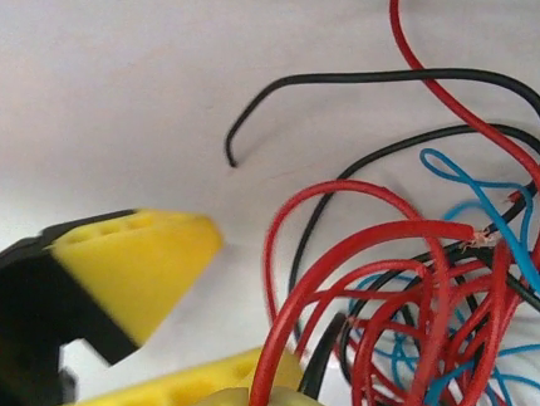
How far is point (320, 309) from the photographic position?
0.692ft

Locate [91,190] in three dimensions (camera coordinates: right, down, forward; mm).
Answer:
(-104, -7, 283)

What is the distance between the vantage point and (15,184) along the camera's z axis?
31.7 centimetres

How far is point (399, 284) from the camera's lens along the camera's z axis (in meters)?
0.195

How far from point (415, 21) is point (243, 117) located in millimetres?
81

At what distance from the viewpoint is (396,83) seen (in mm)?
193

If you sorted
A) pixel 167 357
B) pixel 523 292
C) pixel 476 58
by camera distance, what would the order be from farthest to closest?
pixel 167 357 > pixel 476 58 > pixel 523 292

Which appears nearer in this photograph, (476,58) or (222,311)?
(476,58)

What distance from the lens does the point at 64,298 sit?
18.4 centimetres

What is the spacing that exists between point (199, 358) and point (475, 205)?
0.160 m

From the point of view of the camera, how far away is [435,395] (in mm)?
179

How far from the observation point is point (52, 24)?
0.917 feet

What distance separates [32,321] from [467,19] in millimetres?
188

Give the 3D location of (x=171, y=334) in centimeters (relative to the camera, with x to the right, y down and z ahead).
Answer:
(-5.5, 7.3, 26.8)

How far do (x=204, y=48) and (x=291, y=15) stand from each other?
46 mm

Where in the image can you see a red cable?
(294, 296)

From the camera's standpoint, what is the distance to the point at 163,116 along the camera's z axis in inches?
9.82

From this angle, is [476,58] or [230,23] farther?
[230,23]
